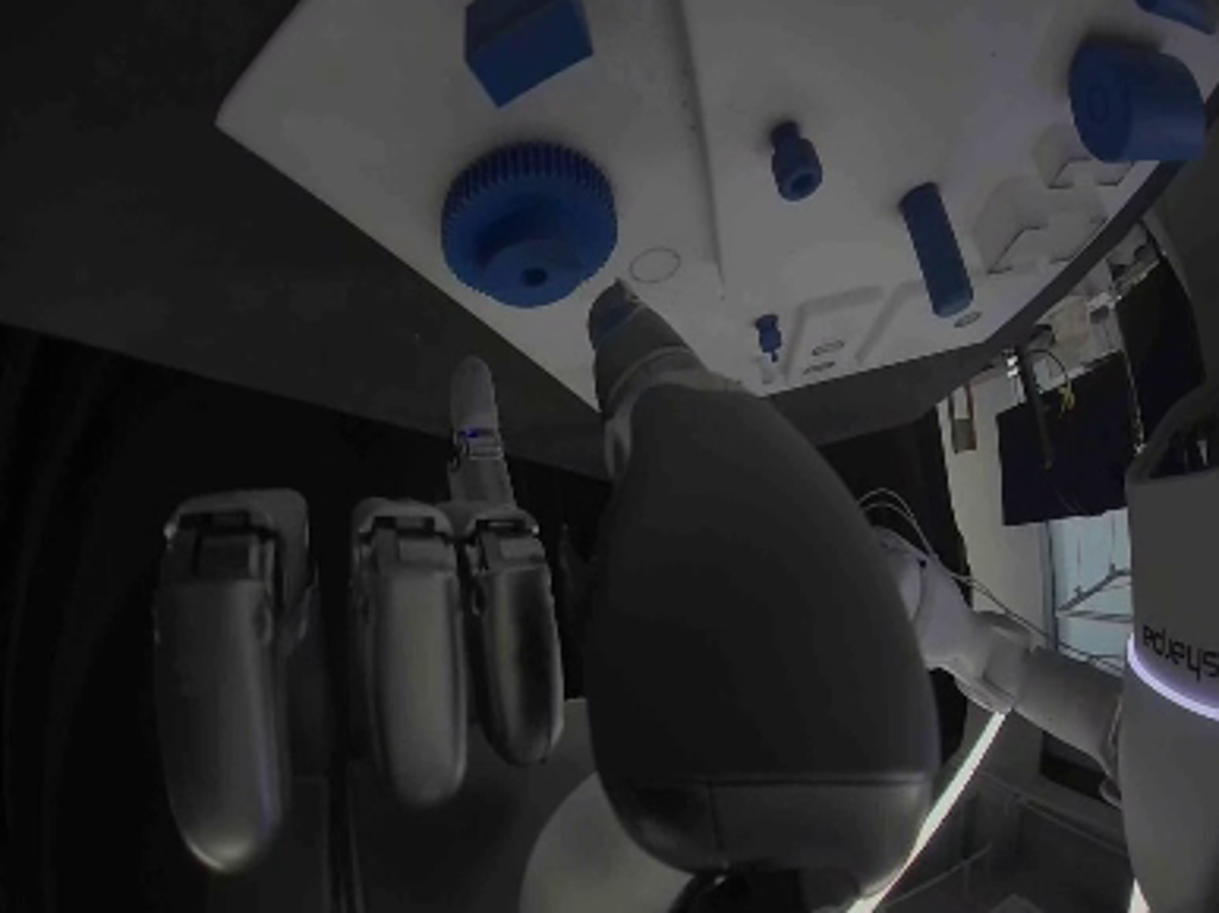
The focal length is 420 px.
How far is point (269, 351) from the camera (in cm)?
19.5
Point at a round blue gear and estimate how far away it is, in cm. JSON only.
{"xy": [524, 225], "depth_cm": 11.9}
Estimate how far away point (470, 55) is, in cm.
6.3
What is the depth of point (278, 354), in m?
0.200
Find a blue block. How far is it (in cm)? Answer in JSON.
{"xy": [524, 23], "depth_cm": 5.9}
